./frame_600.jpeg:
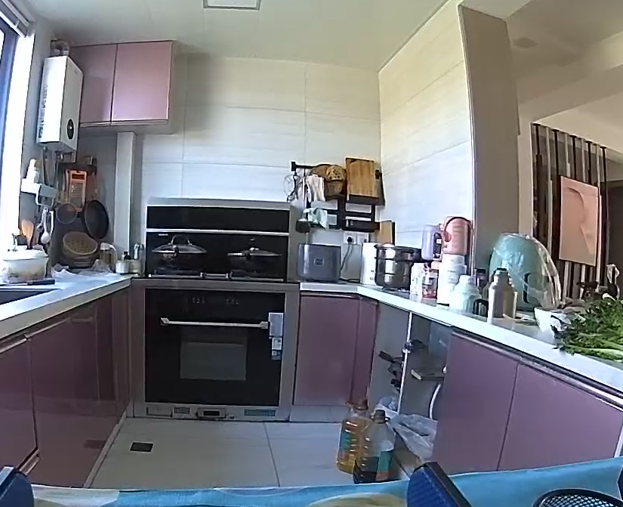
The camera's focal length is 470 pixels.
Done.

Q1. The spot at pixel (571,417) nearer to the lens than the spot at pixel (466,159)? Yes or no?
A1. Yes

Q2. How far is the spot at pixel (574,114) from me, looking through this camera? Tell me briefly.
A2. The depth is 3.32m.

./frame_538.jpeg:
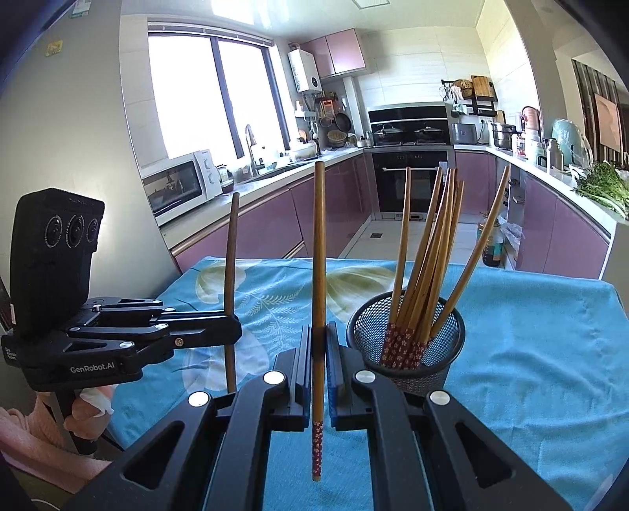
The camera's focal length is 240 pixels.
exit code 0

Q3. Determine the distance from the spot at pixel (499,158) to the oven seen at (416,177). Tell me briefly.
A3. Around 0.91m, point to point.

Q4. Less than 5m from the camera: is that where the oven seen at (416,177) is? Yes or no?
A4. Yes

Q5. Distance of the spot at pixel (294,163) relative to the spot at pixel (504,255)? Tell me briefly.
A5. I get 1.84m.

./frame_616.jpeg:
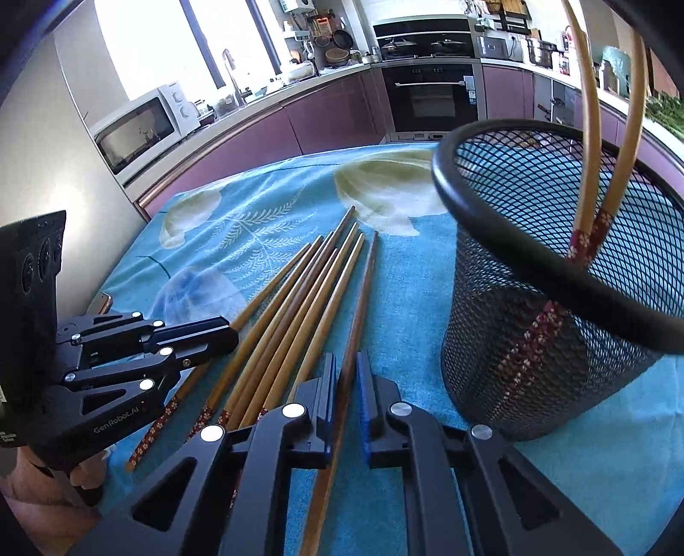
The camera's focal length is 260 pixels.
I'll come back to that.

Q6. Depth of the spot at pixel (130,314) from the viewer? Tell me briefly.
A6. 0.14m or so.

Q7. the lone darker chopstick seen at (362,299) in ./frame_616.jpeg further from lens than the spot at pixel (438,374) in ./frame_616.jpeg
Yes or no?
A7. Yes

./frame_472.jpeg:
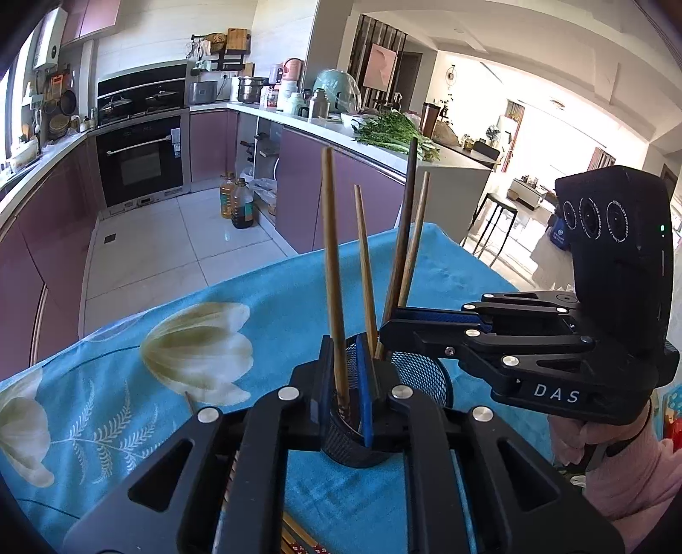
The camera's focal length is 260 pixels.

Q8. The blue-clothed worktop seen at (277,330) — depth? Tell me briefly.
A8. About 0.28m.

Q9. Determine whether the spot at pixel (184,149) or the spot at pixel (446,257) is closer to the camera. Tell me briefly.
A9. It's the spot at pixel (446,257).

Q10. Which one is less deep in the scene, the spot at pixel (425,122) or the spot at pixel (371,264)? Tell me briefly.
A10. The spot at pixel (371,264), I think.

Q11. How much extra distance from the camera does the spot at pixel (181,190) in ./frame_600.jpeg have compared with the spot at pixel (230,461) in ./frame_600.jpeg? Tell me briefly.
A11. By about 0.99m.

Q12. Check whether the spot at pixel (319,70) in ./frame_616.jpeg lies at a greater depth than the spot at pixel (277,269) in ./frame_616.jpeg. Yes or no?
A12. Yes

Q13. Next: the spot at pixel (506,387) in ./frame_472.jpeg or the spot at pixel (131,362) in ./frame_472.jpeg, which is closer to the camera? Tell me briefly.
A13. Going with the spot at pixel (506,387) in ./frame_472.jpeg.

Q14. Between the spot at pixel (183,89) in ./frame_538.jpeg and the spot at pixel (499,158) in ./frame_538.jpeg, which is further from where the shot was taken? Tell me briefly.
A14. The spot at pixel (499,158) in ./frame_538.jpeg is farther.

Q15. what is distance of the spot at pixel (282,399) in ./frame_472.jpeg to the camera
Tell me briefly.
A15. Around 0.07m.

